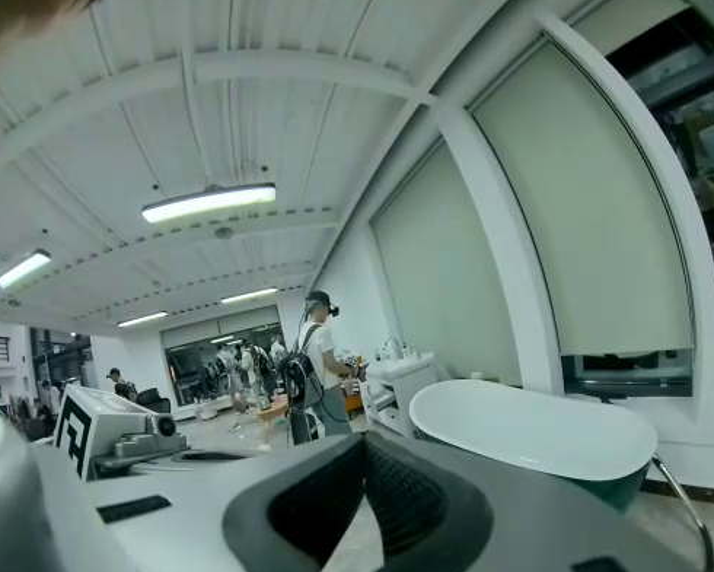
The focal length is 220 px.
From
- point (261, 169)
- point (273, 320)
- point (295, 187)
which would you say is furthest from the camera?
point (273, 320)

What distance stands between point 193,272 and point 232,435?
9.199 ft

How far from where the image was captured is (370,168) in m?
2.121

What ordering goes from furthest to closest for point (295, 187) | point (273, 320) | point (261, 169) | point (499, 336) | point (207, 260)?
1. point (273, 320)
2. point (207, 260)
3. point (295, 187)
4. point (261, 169)
5. point (499, 336)

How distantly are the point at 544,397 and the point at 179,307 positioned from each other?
6.148 meters

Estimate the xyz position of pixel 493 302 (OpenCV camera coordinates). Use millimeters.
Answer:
(1004, 97, 1468)

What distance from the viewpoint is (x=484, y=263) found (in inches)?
59.83

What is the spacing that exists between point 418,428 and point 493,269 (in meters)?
1.198

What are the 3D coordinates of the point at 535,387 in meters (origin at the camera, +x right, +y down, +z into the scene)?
(1.100, 0.583, 1.021)

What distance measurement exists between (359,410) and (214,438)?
2.565 meters

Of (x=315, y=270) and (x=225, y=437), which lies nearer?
(x=225, y=437)

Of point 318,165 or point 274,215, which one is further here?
point 274,215

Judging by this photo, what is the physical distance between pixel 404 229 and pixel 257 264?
9.495 feet

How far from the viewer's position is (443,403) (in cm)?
127.2

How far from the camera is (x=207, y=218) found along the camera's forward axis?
233.4 centimetres

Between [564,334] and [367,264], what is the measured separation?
2209 millimetres

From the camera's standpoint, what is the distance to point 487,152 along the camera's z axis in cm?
127.3

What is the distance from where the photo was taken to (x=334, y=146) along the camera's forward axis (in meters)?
1.951

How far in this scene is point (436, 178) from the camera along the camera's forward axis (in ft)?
6.030

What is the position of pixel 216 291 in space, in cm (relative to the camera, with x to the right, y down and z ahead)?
(-299.0, 2.5, 434.3)

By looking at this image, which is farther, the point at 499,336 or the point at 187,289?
the point at 187,289

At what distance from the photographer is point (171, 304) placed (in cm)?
405.2

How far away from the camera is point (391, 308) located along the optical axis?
105.36 inches
